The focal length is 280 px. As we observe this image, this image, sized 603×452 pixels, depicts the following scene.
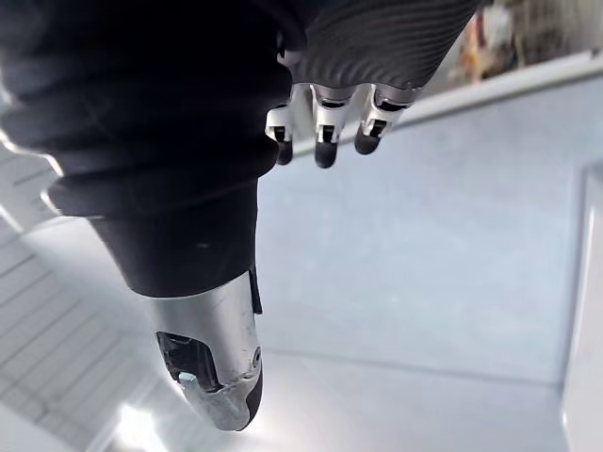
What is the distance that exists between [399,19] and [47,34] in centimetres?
6.6

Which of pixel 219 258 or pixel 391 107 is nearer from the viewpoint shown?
pixel 219 258

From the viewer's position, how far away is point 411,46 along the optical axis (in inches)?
2.93

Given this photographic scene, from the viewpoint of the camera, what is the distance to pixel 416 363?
657 mm

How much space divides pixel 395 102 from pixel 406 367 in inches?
28.31

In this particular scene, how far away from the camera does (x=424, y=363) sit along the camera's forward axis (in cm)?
64.7

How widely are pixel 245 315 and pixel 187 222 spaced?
0.03 meters

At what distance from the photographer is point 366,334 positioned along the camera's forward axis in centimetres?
68.1

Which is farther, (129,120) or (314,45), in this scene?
(314,45)

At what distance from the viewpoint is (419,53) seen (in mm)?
77

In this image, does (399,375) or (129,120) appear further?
(399,375)

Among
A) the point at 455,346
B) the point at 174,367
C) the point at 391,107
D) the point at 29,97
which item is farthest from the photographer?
the point at 455,346

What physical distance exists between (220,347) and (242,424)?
0.03 m

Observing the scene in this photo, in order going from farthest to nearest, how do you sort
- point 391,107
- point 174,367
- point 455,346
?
point 455,346 > point 391,107 > point 174,367

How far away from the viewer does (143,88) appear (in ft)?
0.13

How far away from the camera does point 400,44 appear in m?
0.07

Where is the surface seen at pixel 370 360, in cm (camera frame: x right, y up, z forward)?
(19.6, -31.9, 73.4)

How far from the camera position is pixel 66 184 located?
0.152ft

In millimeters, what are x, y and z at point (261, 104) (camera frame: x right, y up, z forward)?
(-6, 24, 52)

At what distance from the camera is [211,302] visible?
0.198 ft

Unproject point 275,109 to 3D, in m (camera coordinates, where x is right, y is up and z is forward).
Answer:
(-0.008, 0.057, 0.130)

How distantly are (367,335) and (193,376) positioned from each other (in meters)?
0.68
